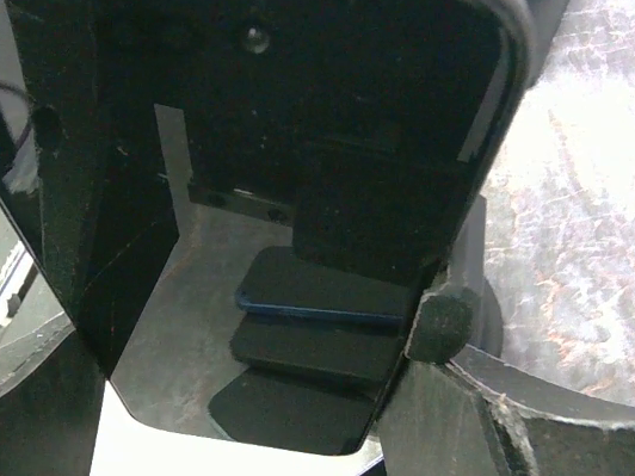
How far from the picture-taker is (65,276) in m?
0.09

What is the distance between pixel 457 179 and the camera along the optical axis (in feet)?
0.24

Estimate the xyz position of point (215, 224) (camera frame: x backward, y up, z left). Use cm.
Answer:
(-8.3, 0.2, 1.7)

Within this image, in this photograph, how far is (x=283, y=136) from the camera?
69 millimetres

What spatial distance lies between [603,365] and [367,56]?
252 mm

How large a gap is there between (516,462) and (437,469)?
1.15 inches

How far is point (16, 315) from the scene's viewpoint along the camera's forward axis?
1.074 feet

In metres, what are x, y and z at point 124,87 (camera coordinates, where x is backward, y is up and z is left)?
(-0.064, 0.019, 0.025)

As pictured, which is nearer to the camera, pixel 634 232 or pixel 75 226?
pixel 75 226

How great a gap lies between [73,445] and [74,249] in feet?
0.15

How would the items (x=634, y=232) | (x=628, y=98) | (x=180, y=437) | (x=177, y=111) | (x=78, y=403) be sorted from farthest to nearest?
(x=628, y=98) > (x=634, y=232) > (x=180, y=437) > (x=78, y=403) > (x=177, y=111)

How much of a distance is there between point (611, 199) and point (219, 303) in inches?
10.90

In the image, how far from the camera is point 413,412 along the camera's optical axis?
0.361 feet

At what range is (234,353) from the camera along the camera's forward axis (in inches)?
4.27

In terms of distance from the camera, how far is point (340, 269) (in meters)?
0.09

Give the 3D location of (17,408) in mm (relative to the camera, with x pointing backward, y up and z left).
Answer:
(-78, -28, 49)

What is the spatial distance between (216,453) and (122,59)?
0.807ft

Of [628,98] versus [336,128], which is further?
[628,98]

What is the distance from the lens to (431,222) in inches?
3.16

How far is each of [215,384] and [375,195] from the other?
0.07m

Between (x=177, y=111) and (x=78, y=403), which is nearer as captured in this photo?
(x=177, y=111)

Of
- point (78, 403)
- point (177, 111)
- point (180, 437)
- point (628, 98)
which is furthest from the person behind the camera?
point (628, 98)

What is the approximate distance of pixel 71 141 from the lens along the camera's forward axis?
7.1cm
